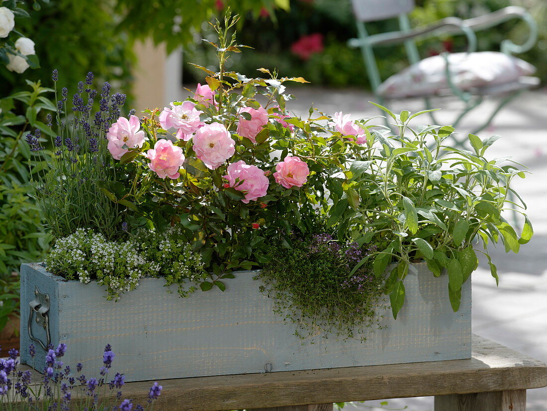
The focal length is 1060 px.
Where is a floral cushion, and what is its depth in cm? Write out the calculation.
Position in the image: (459, 71)
Edges: (378, 87), (531, 64)
Size in pixels = sqrt((531 - 378)^2 + (87 - 64)^2) = 155 px
Real size ≈ 47.3 cm
Depth = focal length * real size / size in pixels = 1060 * 47.3 / 155 = 323.5 cm
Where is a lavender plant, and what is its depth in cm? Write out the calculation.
Position in the image: (78, 162)
Edges: (75, 231), (88, 73)
Size in pixels = sqrt((88 - 75)^2 + (231 - 73)^2) = 159 px
Real size ≈ 21.3 cm
Depth = focal length * real size / size in pixels = 1060 * 21.3 / 159 = 142.0 cm
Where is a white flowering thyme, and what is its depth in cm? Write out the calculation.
Position in the image: (126, 259)
Edges: (46, 257), (202, 264)
Size in pixels = sqrt((202 - 46)^2 + (264 - 257)^2) = 156 px
Real size ≈ 20.2 cm
Depth = focal length * real size / size in pixels = 1060 * 20.2 / 156 = 137.3 cm
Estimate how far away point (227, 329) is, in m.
1.41
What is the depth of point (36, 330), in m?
1.43
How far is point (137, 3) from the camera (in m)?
2.73
